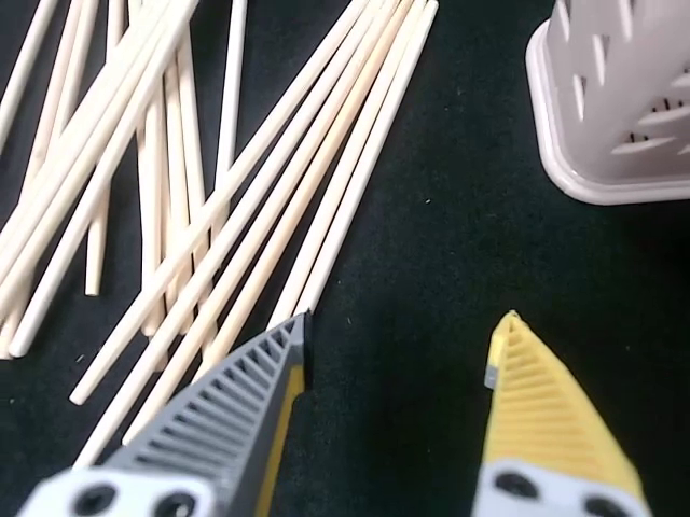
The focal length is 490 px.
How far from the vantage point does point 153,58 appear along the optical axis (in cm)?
17.9

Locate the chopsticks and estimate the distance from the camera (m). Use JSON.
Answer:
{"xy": [217, 215], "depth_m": 0.167}

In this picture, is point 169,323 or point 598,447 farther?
point 169,323

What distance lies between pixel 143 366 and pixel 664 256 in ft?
0.545

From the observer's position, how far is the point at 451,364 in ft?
0.493

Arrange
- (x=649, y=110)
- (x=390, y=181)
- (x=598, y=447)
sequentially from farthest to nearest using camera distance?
(x=390, y=181)
(x=649, y=110)
(x=598, y=447)

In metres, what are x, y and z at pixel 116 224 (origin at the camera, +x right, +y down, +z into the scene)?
(-0.078, -0.010, 0.177)

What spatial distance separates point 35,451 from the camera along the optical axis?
15.8 centimetres

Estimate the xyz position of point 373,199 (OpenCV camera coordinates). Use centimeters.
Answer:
(1.4, -1.8, 16.8)

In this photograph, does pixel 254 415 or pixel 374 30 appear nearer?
pixel 254 415

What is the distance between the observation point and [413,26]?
0.182 meters

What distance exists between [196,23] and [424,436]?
0.174 metres

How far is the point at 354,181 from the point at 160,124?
0.074 metres

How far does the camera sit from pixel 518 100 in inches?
6.77

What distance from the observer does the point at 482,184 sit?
0.541 ft

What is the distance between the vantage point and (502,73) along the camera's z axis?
0.175 m

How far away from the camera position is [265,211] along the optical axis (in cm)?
16.5
